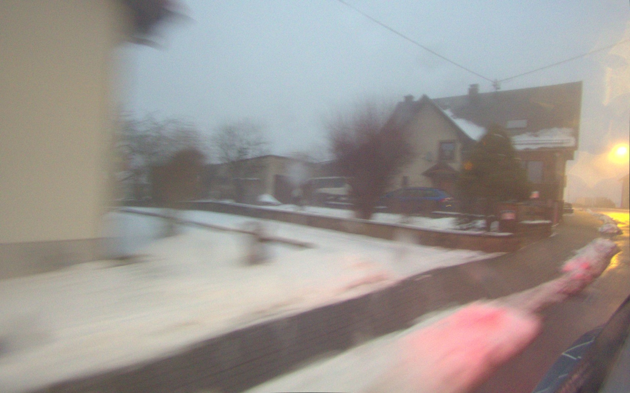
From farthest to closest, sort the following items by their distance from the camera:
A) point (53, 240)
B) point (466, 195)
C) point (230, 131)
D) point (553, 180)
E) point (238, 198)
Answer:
point (553, 180)
point (238, 198)
point (230, 131)
point (466, 195)
point (53, 240)

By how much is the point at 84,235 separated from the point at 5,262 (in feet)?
2.91

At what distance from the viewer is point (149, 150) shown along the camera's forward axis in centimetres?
650

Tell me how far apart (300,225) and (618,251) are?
29.2 feet

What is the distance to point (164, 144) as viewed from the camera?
271 inches

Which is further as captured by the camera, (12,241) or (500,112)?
(500,112)

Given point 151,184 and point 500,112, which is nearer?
point 151,184

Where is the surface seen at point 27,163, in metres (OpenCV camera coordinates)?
(-3.70, -0.36, 4.26)

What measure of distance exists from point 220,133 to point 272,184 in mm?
10267

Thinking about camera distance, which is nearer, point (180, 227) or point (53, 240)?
point (53, 240)

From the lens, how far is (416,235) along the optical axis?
797cm

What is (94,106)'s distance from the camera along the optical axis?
4.81 m

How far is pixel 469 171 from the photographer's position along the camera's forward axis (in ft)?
29.8

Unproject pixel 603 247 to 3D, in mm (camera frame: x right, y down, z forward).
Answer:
(8373, 1516, 9307)

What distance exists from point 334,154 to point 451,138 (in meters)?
15.5

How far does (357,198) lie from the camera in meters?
9.80

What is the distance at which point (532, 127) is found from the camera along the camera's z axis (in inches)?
780

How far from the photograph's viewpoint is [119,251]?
5.66m

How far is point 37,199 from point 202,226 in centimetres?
383

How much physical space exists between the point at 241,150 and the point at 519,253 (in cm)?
993

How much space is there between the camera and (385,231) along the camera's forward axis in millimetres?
8503

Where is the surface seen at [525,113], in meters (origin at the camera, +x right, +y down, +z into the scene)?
(14.02, -5.02, 21.29)

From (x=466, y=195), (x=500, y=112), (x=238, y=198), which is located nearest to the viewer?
(x=466, y=195)
